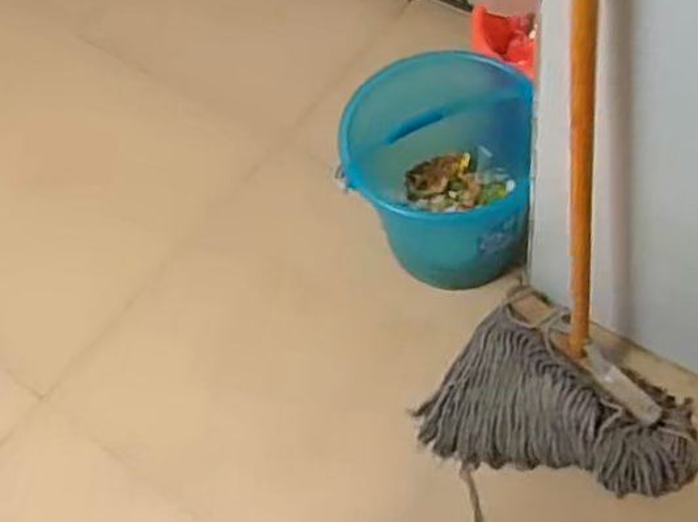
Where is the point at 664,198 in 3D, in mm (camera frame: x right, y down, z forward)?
(565, -111, 1407)

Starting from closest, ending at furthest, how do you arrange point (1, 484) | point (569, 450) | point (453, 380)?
point (569, 450) → point (453, 380) → point (1, 484)

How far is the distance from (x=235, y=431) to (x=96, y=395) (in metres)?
0.280

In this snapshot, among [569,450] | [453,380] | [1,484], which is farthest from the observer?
[1,484]

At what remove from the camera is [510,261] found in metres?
1.354

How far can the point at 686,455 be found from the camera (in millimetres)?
1170

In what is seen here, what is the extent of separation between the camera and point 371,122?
145.0 centimetres

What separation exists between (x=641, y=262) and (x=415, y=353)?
0.465 metres

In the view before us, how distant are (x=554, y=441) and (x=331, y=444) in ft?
1.172

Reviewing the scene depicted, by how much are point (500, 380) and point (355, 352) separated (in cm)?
27.2

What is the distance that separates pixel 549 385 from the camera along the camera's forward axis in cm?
125.4

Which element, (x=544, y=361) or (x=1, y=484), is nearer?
(x=544, y=361)

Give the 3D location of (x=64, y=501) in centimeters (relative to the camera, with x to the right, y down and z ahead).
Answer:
(-44.7, 37.8, 143.3)

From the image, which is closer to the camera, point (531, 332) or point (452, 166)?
point (531, 332)

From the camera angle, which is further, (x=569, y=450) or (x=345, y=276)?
(x=345, y=276)

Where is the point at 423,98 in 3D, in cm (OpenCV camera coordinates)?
(13.1, -28.2, 139.3)

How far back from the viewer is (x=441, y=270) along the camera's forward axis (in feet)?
4.529

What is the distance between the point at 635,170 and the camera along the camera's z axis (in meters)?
1.411

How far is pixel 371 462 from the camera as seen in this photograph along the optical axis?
1.315 metres

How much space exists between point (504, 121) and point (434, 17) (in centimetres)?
56.2

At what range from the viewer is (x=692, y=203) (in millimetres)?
1380

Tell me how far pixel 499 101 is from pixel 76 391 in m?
0.906

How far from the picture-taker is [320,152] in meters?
1.730
